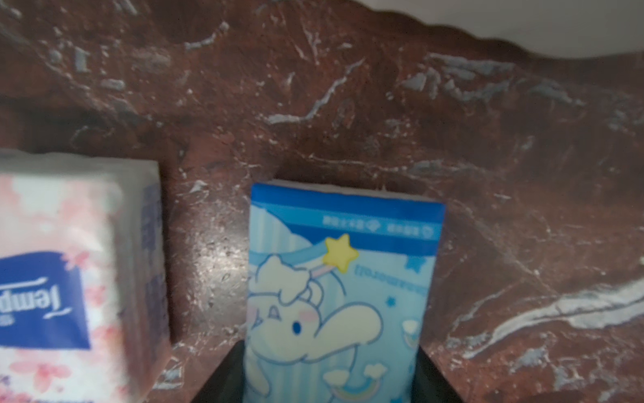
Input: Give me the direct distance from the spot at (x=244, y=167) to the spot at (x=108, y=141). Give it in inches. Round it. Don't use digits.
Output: Two inches.
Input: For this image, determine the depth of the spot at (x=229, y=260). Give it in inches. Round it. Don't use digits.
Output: Four inches.
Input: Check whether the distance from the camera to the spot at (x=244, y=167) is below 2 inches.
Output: Nope.
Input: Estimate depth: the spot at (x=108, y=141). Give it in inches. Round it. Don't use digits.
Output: Four inches.
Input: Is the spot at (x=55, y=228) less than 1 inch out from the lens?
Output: Nope.
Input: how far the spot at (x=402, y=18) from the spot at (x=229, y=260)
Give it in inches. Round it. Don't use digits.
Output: Four inches.
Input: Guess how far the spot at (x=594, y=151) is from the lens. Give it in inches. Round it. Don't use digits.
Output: Four inches.
